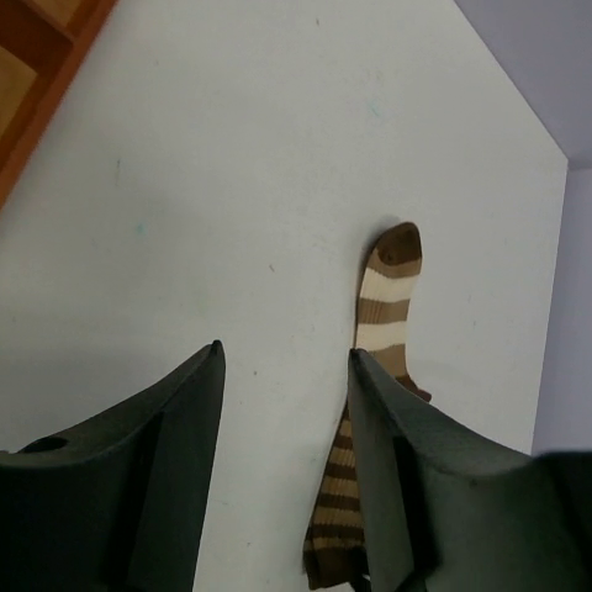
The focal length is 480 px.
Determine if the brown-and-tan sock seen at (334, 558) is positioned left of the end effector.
No.

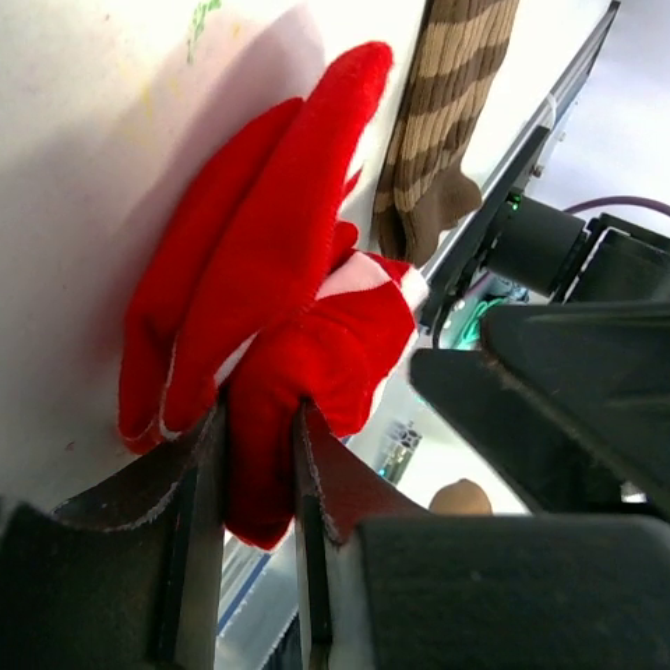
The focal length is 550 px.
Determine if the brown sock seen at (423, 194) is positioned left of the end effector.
No.

